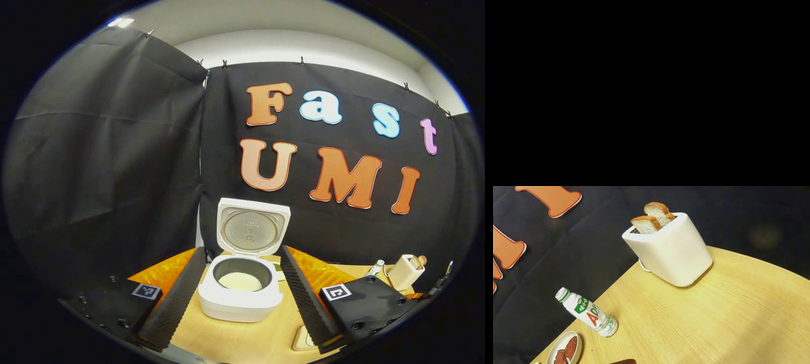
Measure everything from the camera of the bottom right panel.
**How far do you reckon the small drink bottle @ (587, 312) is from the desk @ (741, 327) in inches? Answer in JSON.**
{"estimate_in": 12.7}

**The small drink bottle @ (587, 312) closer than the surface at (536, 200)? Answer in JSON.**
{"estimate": true}

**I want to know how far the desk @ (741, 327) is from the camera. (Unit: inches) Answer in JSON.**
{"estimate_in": 8.6}

